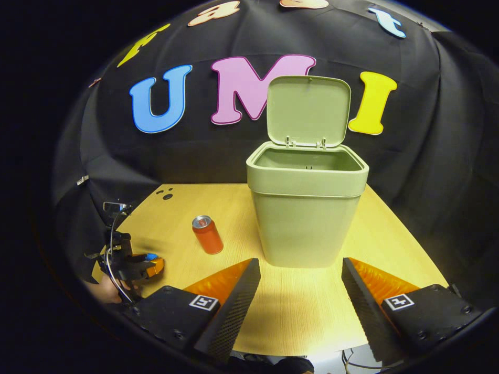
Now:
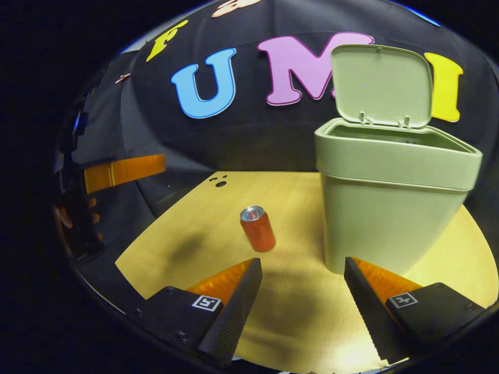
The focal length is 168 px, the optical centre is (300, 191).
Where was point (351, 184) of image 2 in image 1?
[274, 197]
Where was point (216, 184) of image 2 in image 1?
[163, 197]
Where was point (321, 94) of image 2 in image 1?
[259, 115]
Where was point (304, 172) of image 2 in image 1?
[242, 183]
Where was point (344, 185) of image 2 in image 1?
[270, 198]
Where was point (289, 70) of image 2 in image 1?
[234, 92]
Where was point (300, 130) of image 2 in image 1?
[238, 147]
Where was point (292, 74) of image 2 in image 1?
[236, 96]
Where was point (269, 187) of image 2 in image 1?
[211, 198]
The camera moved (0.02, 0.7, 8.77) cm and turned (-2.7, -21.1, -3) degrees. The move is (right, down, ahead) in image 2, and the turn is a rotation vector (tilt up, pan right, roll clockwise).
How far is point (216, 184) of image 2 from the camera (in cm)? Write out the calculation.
Match in image 1: (163, 197)
Lens distortion: too large to triangulate
Estimated depth ≈ 73.7 cm
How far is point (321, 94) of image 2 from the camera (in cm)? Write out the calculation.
Match in image 1: (259, 115)
Lens distortion: too large to triangulate
Estimated depth ≈ 42.7 cm
